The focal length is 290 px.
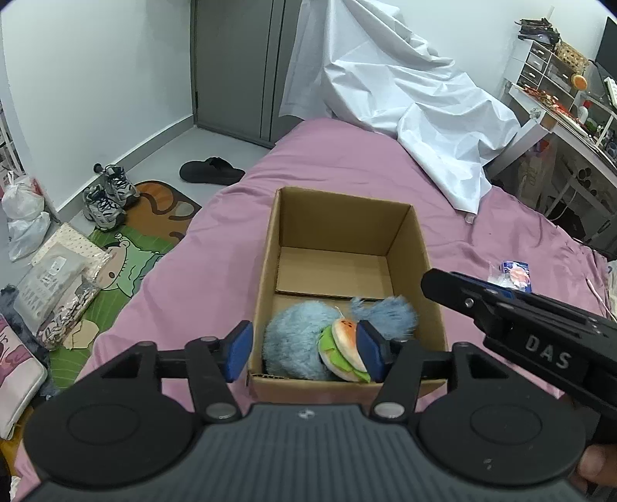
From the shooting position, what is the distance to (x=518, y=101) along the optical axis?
55.4 cm

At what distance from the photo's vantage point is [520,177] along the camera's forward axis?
30.45 inches

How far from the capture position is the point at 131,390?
0.193ft

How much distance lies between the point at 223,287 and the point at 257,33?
1.204 m

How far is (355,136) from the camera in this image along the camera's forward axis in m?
0.578

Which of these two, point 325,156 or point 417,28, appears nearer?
point 325,156

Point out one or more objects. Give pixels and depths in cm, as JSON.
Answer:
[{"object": "blue-and-orange packet", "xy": [515, 274], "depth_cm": 36.6}, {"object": "burger-shaped plush", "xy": [345, 348], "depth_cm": 19.1}, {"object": "crumpled white sheet", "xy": [417, 104], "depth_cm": 61.9}, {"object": "fluffy blue plush", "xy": [293, 344], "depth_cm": 21.0}, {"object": "open cardboard box", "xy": [409, 247], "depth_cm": 30.8}]

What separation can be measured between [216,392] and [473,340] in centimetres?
35.0

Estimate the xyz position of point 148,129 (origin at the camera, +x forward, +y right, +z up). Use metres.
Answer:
(1.178, -0.784, 0.640)

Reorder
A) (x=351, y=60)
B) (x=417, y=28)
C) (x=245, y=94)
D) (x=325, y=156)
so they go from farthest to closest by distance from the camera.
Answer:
(x=245, y=94) > (x=417, y=28) > (x=351, y=60) > (x=325, y=156)

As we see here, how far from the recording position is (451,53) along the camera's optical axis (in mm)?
723

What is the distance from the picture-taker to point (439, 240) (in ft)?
1.374

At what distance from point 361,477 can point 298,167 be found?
1.595 feet

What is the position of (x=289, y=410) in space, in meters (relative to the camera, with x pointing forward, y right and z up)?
(0.060, -0.004, -0.035)

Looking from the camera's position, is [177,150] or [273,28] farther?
[177,150]

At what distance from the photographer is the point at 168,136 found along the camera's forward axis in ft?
4.318

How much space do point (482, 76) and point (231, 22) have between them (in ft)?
3.553

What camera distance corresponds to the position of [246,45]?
1.021 metres
